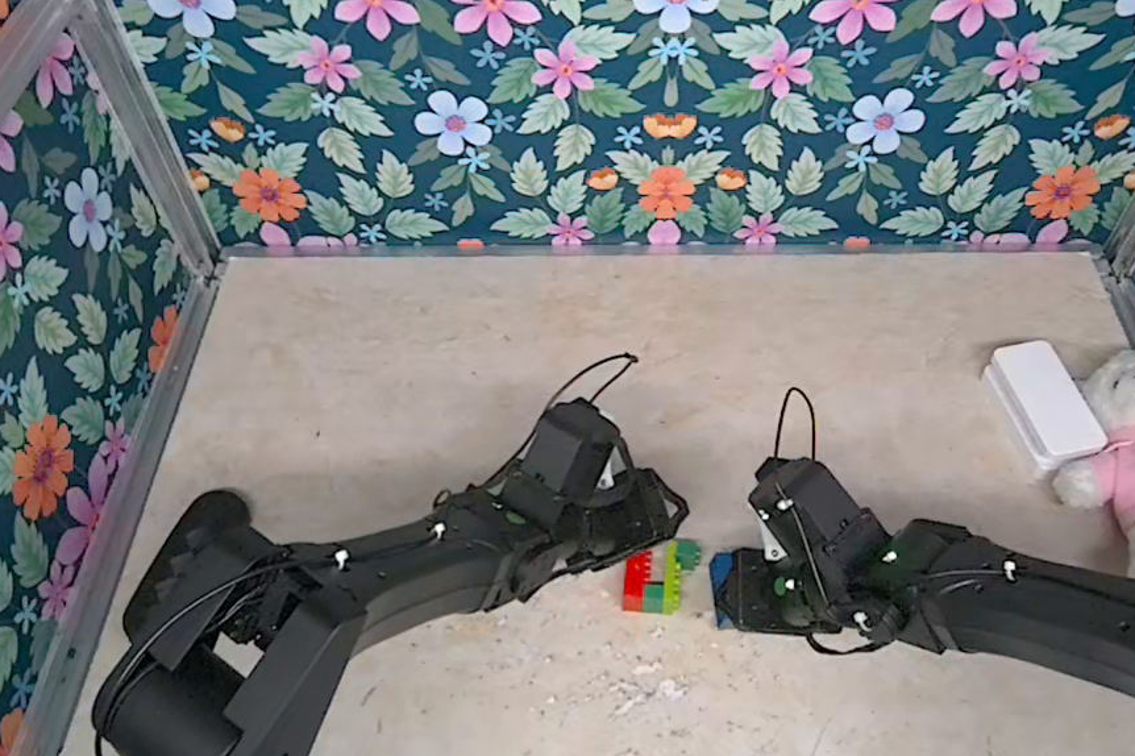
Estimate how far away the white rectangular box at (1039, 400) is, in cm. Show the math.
Real size: about 13.9 cm
Endpoints: (1005, 343), (1073, 456)
Size in the image = sqrt((1073 - 1005)^2 + (456 - 343)^2) = 132 px
Focal length: about 960 px
Depth = focal length * real size / size in the image = 960 * 13.9 / 132 = 101.1 cm
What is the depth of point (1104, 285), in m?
1.206
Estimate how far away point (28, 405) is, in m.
0.933
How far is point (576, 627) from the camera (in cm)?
91.9
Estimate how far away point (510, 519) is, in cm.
70.1
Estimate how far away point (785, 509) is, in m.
0.695
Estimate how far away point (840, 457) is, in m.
1.041
